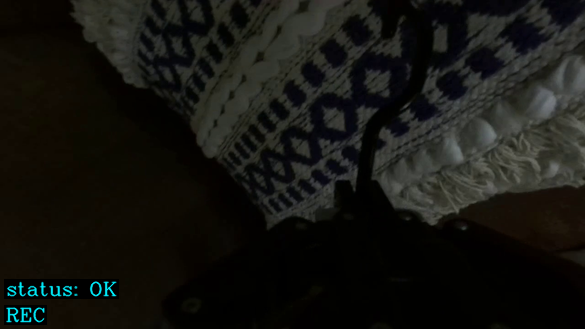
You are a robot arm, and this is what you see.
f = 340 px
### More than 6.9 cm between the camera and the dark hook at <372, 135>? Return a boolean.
True

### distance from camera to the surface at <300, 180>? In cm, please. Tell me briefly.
The camera is 30.6 cm from the surface at <300, 180>.

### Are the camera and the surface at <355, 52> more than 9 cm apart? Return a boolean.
True

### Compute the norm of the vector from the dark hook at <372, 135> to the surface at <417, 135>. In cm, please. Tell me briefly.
Close to 9.3 cm.

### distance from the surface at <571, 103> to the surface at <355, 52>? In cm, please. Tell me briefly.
Around 12.5 cm, point to point.

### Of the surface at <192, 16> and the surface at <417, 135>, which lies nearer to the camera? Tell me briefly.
Going with the surface at <417, 135>.

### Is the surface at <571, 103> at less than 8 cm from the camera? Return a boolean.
False

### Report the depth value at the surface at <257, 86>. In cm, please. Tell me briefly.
Maybe 26.5 cm.

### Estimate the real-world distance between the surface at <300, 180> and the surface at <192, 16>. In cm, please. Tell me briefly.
16.7 cm or so.

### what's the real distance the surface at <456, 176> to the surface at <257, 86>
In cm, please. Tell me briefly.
Best guess: 16.5 cm.

